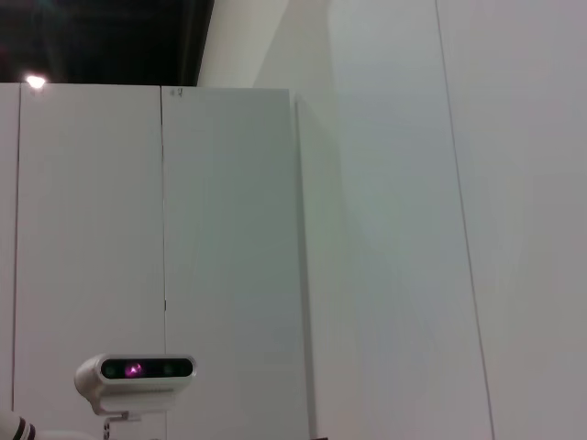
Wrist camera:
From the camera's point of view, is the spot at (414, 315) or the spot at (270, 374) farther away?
the spot at (270, 374)
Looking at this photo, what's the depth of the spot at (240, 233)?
around 1.46 m
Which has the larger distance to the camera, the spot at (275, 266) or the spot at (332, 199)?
the spot at (275, 266)
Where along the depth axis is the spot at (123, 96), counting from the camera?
around 1.48 m
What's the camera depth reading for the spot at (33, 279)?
around 1.38 m
